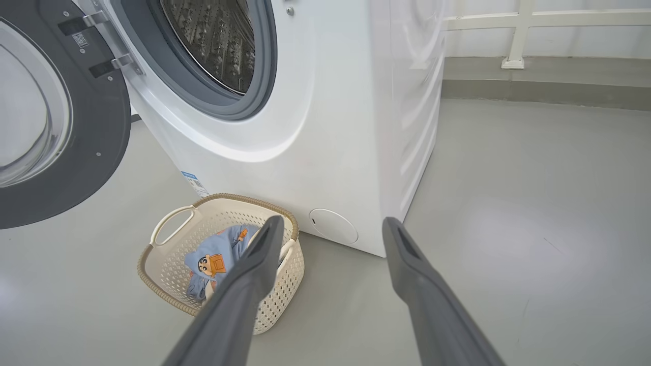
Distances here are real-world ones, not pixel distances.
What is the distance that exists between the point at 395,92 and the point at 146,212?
823 mm

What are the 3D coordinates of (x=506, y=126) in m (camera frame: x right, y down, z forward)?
(0.530, -0.161, 0.742)

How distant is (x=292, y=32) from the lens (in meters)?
0.282

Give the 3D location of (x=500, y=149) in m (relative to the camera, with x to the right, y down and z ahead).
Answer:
(0.464, -0.085, 0.672)

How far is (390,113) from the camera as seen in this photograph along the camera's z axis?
319 mm

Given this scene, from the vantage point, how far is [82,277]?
619mm

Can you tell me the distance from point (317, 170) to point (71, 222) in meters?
0.973

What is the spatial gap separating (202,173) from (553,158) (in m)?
0.857

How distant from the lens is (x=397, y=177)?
415 millimetres

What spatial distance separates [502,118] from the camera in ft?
2.559

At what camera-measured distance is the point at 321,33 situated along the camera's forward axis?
25.5 centimetres

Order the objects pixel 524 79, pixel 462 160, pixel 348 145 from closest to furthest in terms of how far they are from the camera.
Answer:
1. pixel 348 145
2. pixel 462 160
3. pixel 524 79

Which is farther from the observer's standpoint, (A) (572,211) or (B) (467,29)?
(B) (467,29)

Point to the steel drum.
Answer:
(213, 40)

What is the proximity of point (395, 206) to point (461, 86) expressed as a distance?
67.6 cm

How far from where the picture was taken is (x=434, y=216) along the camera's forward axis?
0.552m

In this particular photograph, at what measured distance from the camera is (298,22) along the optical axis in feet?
0.882

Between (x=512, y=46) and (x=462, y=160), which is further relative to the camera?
(x=512, y=46)
